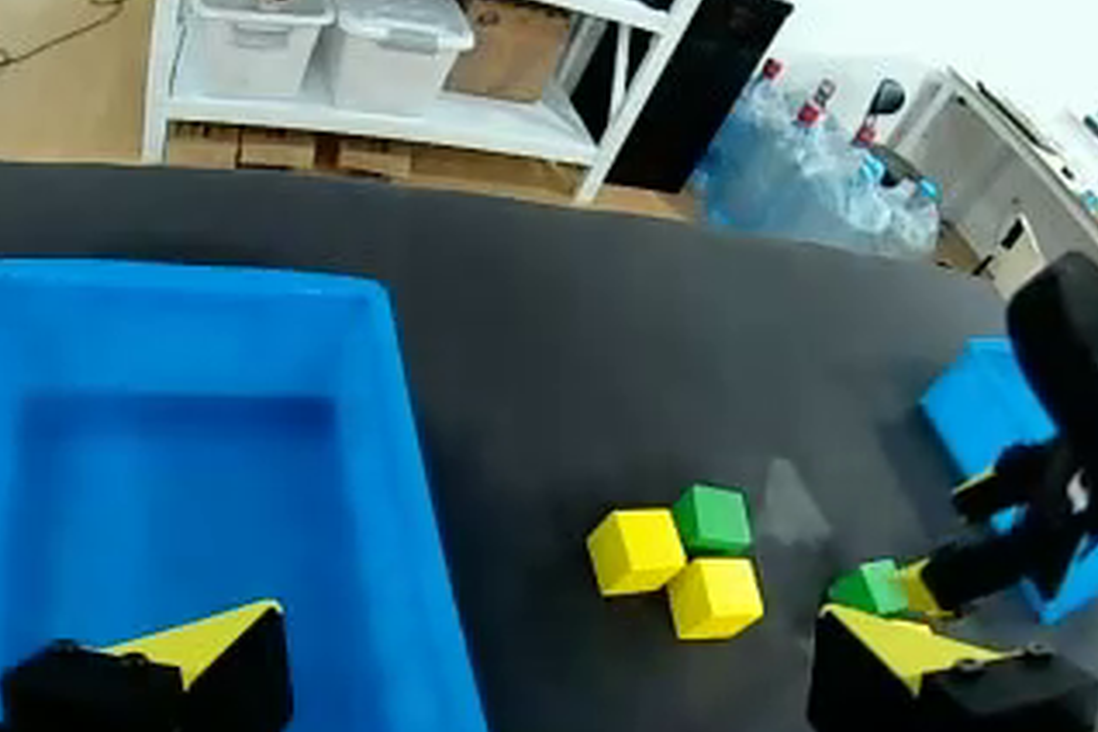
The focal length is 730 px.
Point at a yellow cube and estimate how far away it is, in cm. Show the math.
Position in the image: (633, 543)
Endpoints: (593, 557), (678, 545)
Apparent span = √((678 - 593)² + (557 - 545)²) = 86 px
Physical span ≈ 3.9 cm
Depth = focal length · physical span / apparent span = 730 · 3.9 / 86 = 33.1 cm
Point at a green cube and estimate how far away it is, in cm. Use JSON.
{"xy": [709, 516], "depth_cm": 34.2}
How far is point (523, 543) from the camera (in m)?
0.326
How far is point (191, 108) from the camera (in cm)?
132.1
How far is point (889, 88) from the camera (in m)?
2.037
